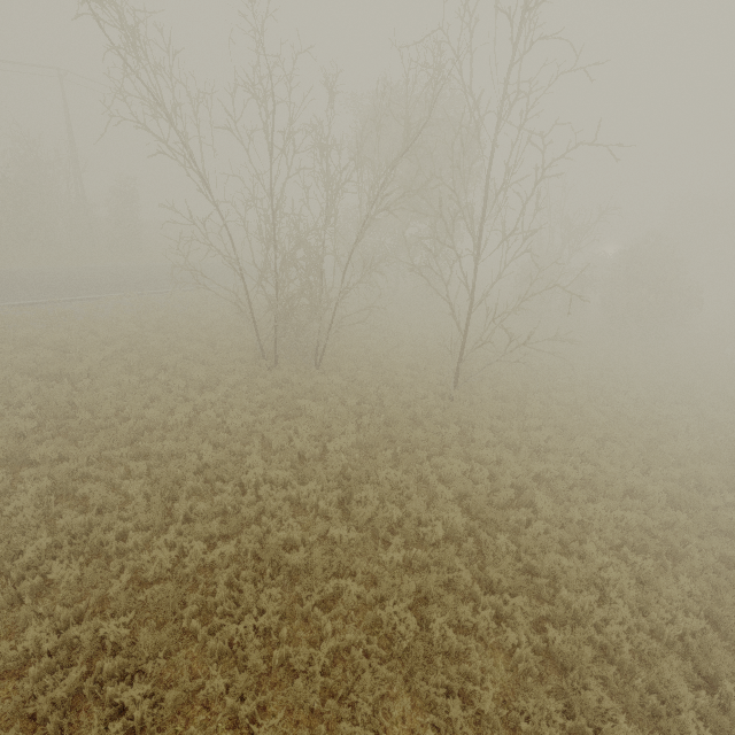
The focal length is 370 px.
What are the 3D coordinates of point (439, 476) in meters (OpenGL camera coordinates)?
(2.15, -3.25, -11.02)

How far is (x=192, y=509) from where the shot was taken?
870 centimetres

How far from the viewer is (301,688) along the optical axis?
558cm

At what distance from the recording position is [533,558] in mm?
8555

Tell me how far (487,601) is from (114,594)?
7.16 metres

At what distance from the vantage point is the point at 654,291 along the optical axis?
24.7m

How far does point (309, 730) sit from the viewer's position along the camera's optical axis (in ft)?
18.1

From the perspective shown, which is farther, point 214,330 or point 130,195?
point 130,195

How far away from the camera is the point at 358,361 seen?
56.3 ft

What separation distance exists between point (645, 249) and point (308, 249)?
33497 millimetres

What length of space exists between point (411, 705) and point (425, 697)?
0.28 m

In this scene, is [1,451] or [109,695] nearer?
[109,695]

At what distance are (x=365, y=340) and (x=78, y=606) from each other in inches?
580

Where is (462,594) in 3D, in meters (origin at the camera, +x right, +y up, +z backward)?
(2.00, -4.79, -7.77)

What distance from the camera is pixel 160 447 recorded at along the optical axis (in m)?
10.3

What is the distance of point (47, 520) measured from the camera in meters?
8.06

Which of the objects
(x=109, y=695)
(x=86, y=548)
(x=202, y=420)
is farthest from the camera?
(x=202, y=420)

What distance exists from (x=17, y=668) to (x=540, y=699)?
27.0 feet

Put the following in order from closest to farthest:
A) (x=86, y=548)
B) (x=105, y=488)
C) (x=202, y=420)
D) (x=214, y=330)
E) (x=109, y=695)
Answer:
(x=109, y=695) < (x=86, y=548) < (x=105, y=488) < (x=202, y=420) < (x=214, y=330)

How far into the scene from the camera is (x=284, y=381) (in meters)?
14.5

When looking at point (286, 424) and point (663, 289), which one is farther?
point (663, 289)
